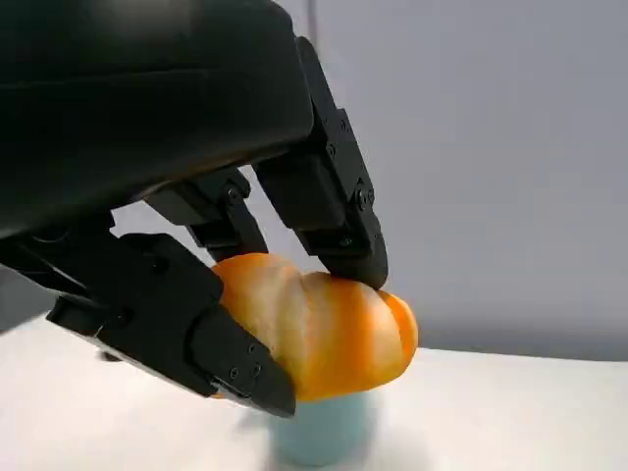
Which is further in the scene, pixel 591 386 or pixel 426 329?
pixel 426 329

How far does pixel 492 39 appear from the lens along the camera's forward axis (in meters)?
0.323

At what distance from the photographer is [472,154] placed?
1.171 feet

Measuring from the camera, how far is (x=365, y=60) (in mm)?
369

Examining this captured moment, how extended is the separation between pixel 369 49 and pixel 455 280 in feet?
0.804

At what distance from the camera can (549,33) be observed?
0.306 meters

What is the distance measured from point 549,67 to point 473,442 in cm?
29.8

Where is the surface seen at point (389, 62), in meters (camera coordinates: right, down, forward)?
(0.065, -0.165, 0.361)

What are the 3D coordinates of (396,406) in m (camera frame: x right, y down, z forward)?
(0.063, 0.138, 0.311)

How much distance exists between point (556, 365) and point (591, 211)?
0.139 m

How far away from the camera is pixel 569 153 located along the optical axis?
32.5cm

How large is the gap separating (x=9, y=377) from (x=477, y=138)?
1.803 ft

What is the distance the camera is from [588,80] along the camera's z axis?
30.5cm

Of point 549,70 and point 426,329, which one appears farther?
point 426,329

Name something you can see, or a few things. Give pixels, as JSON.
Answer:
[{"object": "roll", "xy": [324, 329]}]

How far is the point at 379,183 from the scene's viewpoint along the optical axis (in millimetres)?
402

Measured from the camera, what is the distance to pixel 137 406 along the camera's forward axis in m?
0.346
